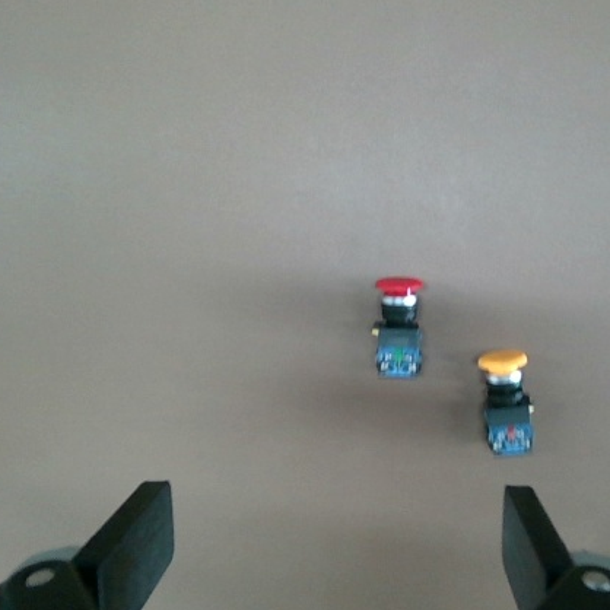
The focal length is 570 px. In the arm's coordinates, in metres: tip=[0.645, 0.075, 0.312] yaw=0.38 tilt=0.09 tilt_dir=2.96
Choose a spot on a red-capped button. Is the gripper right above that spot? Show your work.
Red-capped button: pixel (391, 285)
Spot straight below the gripper: (389, 344)
Gap right in the picture ≈ 0.002 m
Gap up in the picture ≈ 0.046 m
Picture right, in the arm's axes = (cos(yaw), sin(yaw)) = (cos(0.38), sin(0.38)) = (0.929, 0.371)
Picture up, in the arm's axes = (-sin(yaw), cos(yaw)) = (-0.371, 0.929)
Move = gap right * picture right + gap up * picture up = 0.002 * (0.929, 0.371) + 0.046 * (-0.371, 0.929) = (-0.015, 0.043) m
Goal = tip + move = (0.645, 0.075) + (-0.015, 0.043) = (0.630, 0.118) m
Length of the move = sqrt((-0.015)^2 + 0.043^2) = 0.046 m
Lined up (within 0.02 m)? 0.046 >= 0.02, so no
